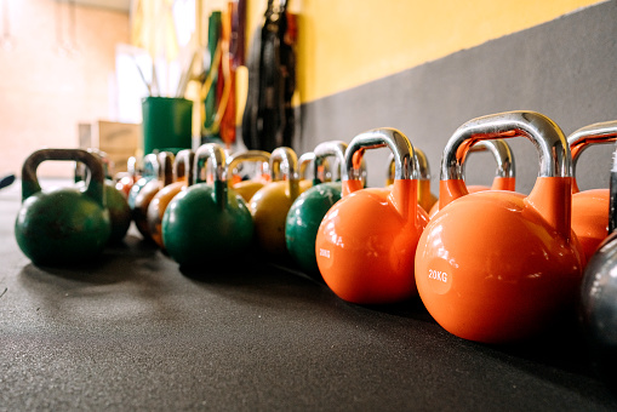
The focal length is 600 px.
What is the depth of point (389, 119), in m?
1.748
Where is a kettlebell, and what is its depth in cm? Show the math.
Position in the image: (501, 240)
Edge pixels: (484, 342), (525, 112)
Span in the image = sqrt((525 - 484)**2 + (342 - 112)**2) = 234 px
Physical span ~ 33.2 cm
Distance = focal length * physical span / span in the image = 600 * 33.2 / 234 = 85.1 cm
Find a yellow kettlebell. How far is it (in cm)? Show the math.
Position in the image: (275, 202)
Edge pixels: (266, 251), (286, 148)
Span in the image = sqrt((286 - 266)**2 + (251 - 148)**2) = 105 px
Physical span ~ 24.3 cm
Distance = focal length * physical span / span in the image = 600 * 24.3 / 105 = 138.9 cm
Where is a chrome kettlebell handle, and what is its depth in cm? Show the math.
Position in the image: (508, 130)
Edge pixels: (447, 142), (566, 142)
Span in the image = 566 - 447 = 119 px
Physical span ~ 17.3 cm
Distance = focal length * physical span / span in the image = 600 * 17.3 / 119 = 87.2 cm
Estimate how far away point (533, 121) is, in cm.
86.0
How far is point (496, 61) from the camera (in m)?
1.367
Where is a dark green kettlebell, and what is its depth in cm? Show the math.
Position in the image: (313, 210)
Edge pixels: (300, 267), (333, 141)
Span in the image = sqrt((333 - 300)**2 + (267 - 141)**2) = 130 px
Physical span ~ 26.8 cm
Distance = focal length * physical span / span in the image = 600 * 26.8 / 130 = 123.7 cm
